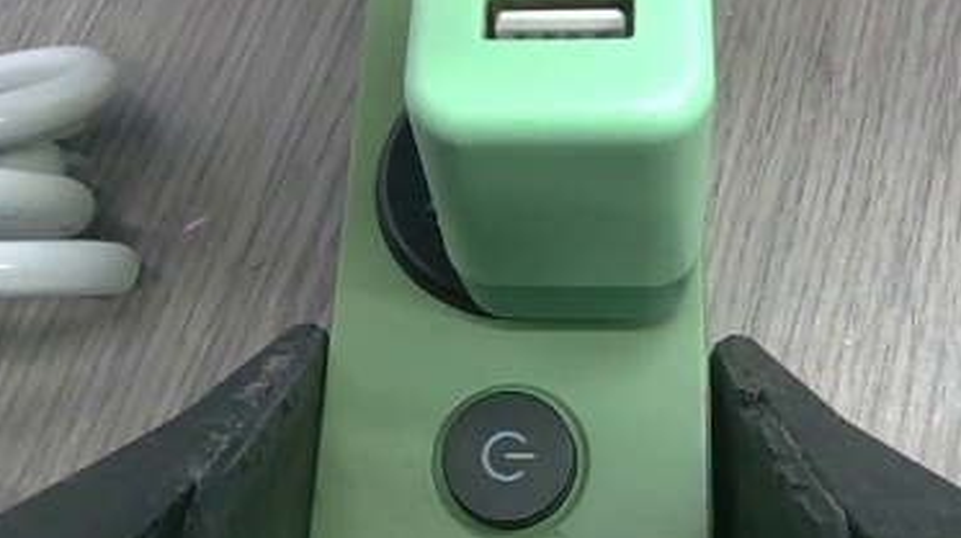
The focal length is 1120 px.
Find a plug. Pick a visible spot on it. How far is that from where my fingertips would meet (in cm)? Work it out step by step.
Where the fingertips would meet: at (513, 362), depth ~ 14.9 cm
Plug: at (560, 52), depth ~ 9.3 cm
Ahead = object depth - fingertip depth = 9.3 - 14.9 = -5.6 cm
Right of the fingertips ~ 0.5 cm
Down from the fingertips ~ -3.2 cm
Straight-line distance = sqrt(ahead**2 + right**2 + down**2) = sqrt((-5.6)**2 + 0.5**2 + (-3.2)**2) = 6.5 cm
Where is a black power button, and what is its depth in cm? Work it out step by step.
Position in the image: (506, 438)
Edges: (510, 392), (510, 528)
Apparent span = 528 - 392 = 136 px
Physical span ~ 1.5 cm
Distance from the camera = focal length * physical span / apparent span = 1120 * 1.5 / 136 = 12.4 cm
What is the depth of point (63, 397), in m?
0.17
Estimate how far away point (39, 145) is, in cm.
15.8
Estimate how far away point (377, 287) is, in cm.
13.3
